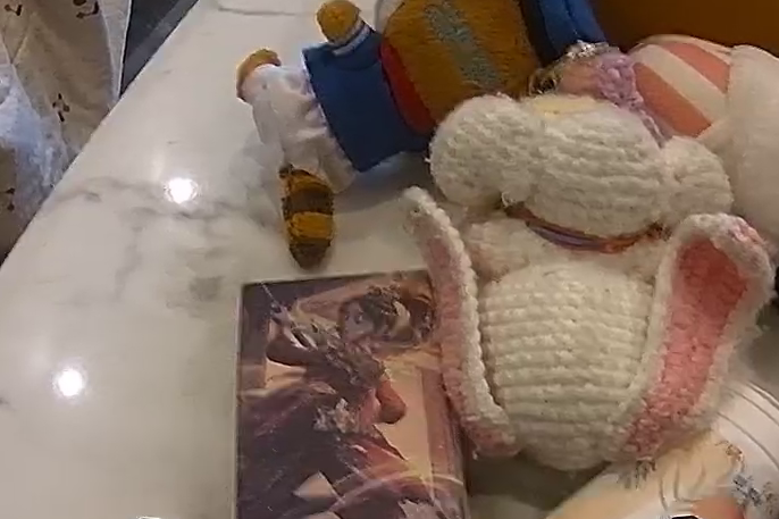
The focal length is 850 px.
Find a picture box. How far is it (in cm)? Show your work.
Location: (345, 412)
Opposite edges: (236, 439), (454, 418)
Span in the image = sqrt((454 - 236)**2 + (439 - 418)**2) = 219 px
Physical span ~ 5.7 cm
Depth = focal length * physical span / span in the image = 850 * 5.7 / 219 = 22.1 cm
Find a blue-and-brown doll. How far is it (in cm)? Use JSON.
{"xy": [419, 60], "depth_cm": 26.9}
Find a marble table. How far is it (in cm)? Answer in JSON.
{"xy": [101, 276], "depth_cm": 28.5}
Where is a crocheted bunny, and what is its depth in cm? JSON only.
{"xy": [567, 299], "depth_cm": 21.5}
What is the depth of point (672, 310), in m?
0.213
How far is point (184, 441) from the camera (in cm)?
24.4
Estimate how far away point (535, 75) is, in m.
0.267
